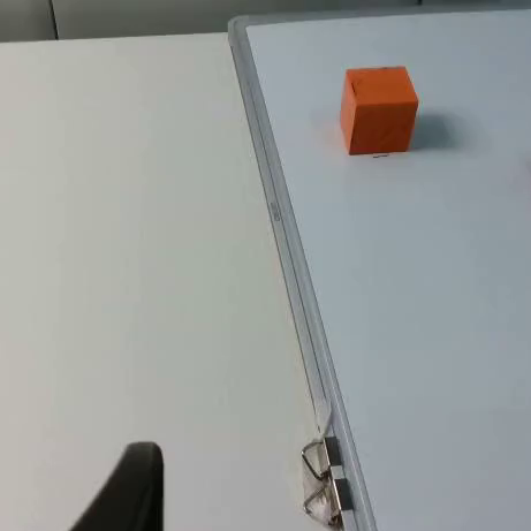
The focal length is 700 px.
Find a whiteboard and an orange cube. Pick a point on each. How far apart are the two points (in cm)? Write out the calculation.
Whiteboard: at (432, 242), depth ≈ 53.2 cm
Orange cube: at (379, 97), depth ≈ 55.9 cm
Gap across the image ≈ 12.1 cm
Depth gap = 55.9 - 53.2 = 2.7 cm
Total distance = √(gap across the image² + depth gap²) = √(12.1² + 2.7²) = 12.4 cm
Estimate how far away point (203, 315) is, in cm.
49.5
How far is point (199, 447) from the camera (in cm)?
42.8
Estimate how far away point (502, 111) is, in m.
0.635
